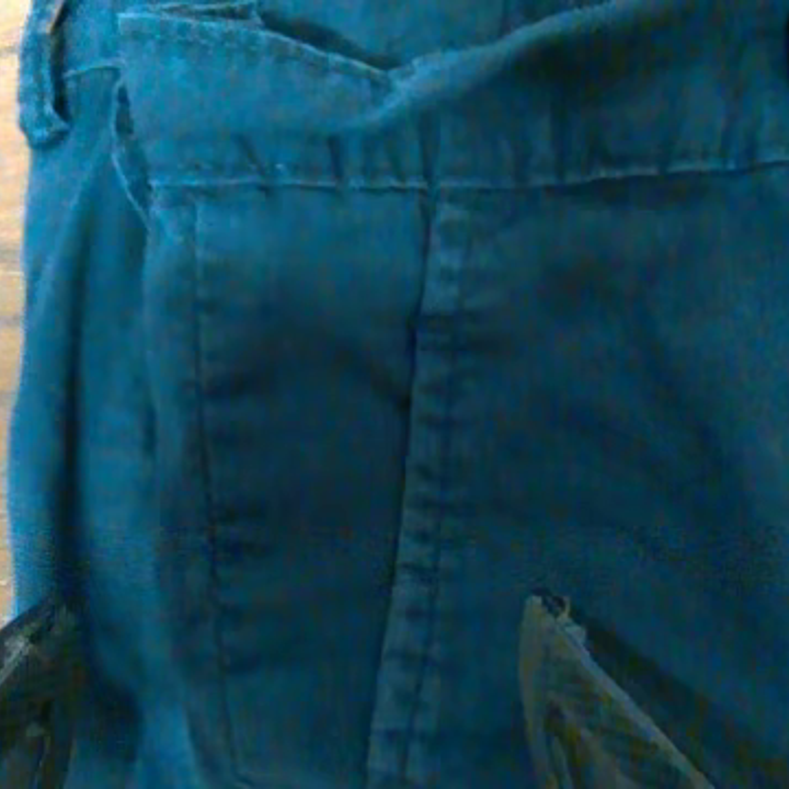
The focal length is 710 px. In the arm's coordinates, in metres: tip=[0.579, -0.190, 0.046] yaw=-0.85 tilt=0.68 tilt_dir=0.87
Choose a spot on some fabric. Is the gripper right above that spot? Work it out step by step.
Fabric: pixel (511, 318)
Where the gripper would land: (301, 644)
Gap right in the picture ≈ 0.032 m
Gap up in the picture ≈ 0.047 m
Picture right, in the arm's axes = (cos(yaw), sin(yaw)) = (cos(-0.85), sin(-0.85)) = (0.660, -0.751)
Picture up, in the arm's axes = (-sin(yaw), cos(yaw)) = (0.751, 0.660)
Move = gap right · picture right + gap up · picture up = 0.032 · (0.660, -0.751) + 0.047 · (0.751, 0.660) = (0.056, 0.007) m
Target = tip + move = (0.579, -0.190) + (0.056, 0.007) = (0.635, -0.183) m
Length of the move = √(0.056² + 0.007²) = 0.056 m
Lined up (within 0.02 m)? 0.056 ≥ 0.02, so no
